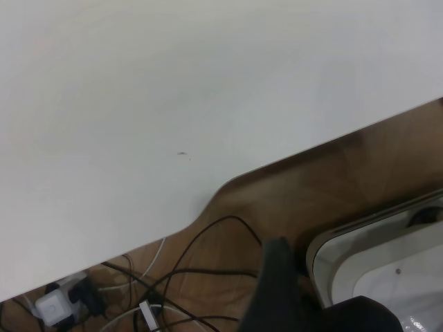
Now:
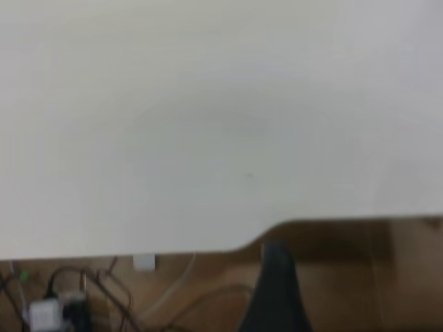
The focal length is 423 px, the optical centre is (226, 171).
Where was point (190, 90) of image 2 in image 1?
[52, 71]
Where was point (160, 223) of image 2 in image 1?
[74, 229]
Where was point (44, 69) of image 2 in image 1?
out of view
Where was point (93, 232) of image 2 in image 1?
[5, 263]
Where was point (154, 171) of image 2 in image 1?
[47, 176]
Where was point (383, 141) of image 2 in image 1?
[283, 64]
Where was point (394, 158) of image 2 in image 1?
[299, 79]
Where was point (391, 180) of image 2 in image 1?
[302, 104]
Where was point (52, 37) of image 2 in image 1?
out of view
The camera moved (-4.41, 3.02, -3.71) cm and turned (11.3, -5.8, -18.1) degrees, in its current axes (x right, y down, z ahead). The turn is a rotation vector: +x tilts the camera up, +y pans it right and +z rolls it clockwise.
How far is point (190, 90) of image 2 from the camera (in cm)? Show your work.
Match in image 1: (52, 71)
Lens distortion: small
Without the rotation = (52, 71) rotated by (-11.3, 5.8, 18.1) degrees = (129, 118)
Disparity in x = 129 - 190 = -61 px
Pixels from centre = 129 - 226 = -97 px
Depth = (focal length · move right - pixels from centre · move ahead) / disparity = (423 · (-4.41) - (-97) · (-3.71)) / (-61) = (-1865.43 - 359.87) / (-61) = -2225.3 / (-61) = 36.5 cm
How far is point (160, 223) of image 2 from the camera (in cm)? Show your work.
Match in image 1: (74, 229)
Lens distortion: small
Without the rotation = (74, 229) rotated by (-11.3, 5.8, 18.1) degrees = (92, 268)
Disparity in x = 92 - 160 = -68 px
Pixels from centre = 92 - 226 = -134 px
Depth = (focal length · move right - pixels from centre · move ahead) / disparity = (423 · (-4.41) - (-134) · (-3.71)) / (-68) = (-1865.43 - 497.14) / (-68) = -2362.57 / (-68) = 34.7 cm
